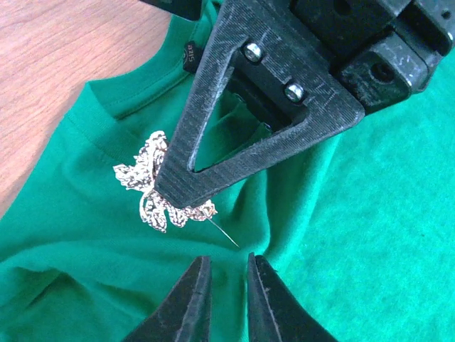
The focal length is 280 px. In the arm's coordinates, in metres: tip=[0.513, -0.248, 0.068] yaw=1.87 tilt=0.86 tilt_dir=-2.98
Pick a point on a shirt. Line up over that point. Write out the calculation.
Shirt: at (355, 213)
Where the gripper would land: (214, 280)
Error right in the picture ≈ 0.085 m
Error up in the picture ≈ 0.038 m
Picture right, in the arm's axes = (cos(yaw), sin(yaw)) = (cos(1.87), sin(1.87)) = (-0.295, 0.956)
Picture up, in the arm's axes = (-sin(yaw), cos(yaw)) = (-0.956, -0.295)
Move = error right × picture right + error up × picture up = 0.085 × (-0.295, 0.956) + 0.038 × (-0.956, -0.295) = (-0.061, 0.070) m
Goal = tip + move = (0.513, -0.248) + (-0.061, 0.070) = (0.452, -0.178) m
Distance to move = √((-0.061)² + 0.070²) = 0.093 m
Lined up before the move (within 0.02 m)? 0.093 ≥ 0.02, so no
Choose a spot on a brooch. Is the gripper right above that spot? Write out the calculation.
Brooch: at (152, 189)
Where the gripper would land: (214, 280)
Error right in the picture ≈ -0.031 m
Error up in the picture ≈ 0.033 m
Picture right, in the arm's axes = (cos(yaw), sin(yaw)) = (cos(1.87), sin(1.87)) = (-0.295, 0.956)
Picture up, in the arm's axes = (-sin(yaw), cos(yaw)) = (-0.956, -0.295)
Move = error right × picture right + error up × picture up = -0.031 × (-0.295, 0.956) + 0.033 × (-0.956, -0.295) = (-0.022, -0.039) m
Goal = tip + move = (0.513, -0.248) + (-0.022, -0.039) = (0.491, -0.287) m
Distance to move = √((-0.022)² + (-0.039)²) = 0.045 m
Lined up (within 0.02 m)? 0.045 ≥ 0.02, so no
